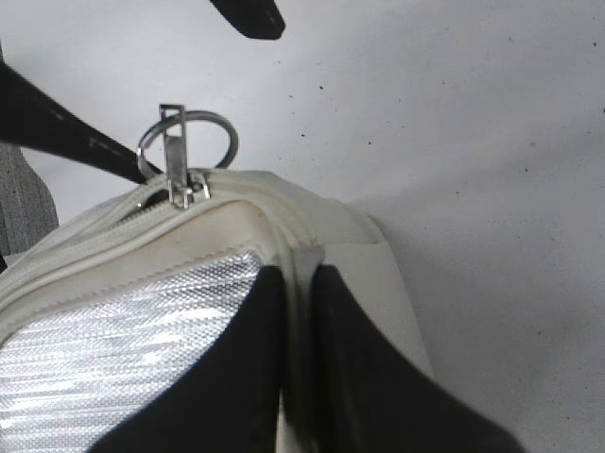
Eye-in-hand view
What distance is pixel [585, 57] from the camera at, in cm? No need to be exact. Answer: 20 centimetres or so.
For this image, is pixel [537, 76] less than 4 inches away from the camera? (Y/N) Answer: N.
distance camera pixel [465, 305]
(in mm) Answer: It's about 222 millimetres away.
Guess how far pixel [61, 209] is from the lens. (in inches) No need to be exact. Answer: 13 inches.
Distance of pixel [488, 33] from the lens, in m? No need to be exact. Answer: 0.22 metres or so.
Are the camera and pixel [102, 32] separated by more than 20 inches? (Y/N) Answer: N.
